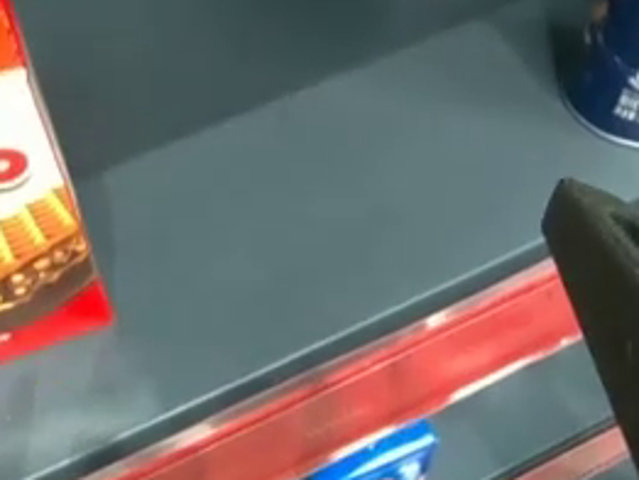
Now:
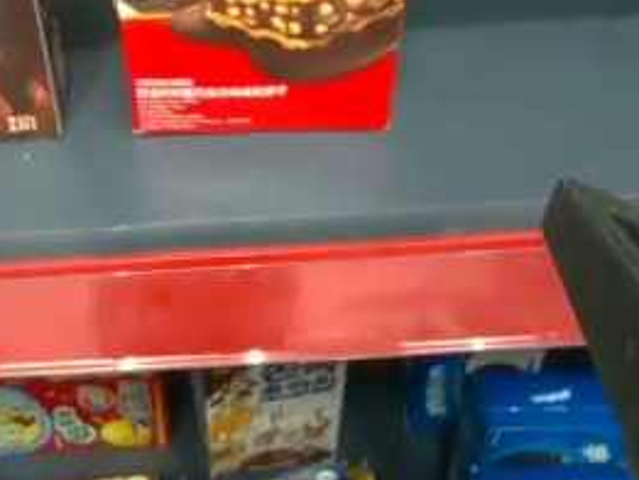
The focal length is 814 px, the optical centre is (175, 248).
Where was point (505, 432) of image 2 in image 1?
hidden
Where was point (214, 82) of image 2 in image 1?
out of view
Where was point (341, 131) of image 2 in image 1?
[73, 334]
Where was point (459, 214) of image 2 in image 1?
[196, 407]
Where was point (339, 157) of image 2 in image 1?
[78, 371]
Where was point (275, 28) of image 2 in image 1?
out of view
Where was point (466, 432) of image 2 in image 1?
hidden
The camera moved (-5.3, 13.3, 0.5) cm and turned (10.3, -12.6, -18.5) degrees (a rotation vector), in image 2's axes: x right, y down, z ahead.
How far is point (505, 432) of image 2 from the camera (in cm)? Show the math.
Same point in image 1: hidden, so can't triangulate
Depth by eye ≈ 52.6 cm
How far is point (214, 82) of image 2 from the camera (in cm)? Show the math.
Same point in image 1: out of view, so can't triangulate
Depth by eye ≈ 29.5 cm
